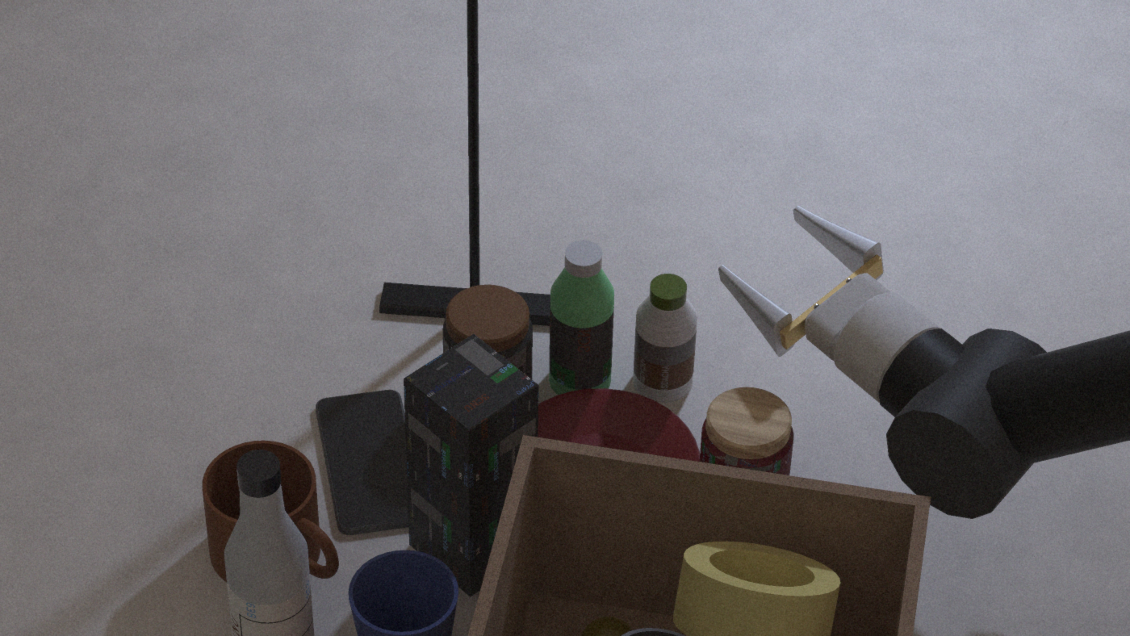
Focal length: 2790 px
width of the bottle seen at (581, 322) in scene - 0.05 meters
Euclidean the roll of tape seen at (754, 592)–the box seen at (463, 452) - 0.25 meters
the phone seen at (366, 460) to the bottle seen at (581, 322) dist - 0.21 meters
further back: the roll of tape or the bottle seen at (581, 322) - The bottle
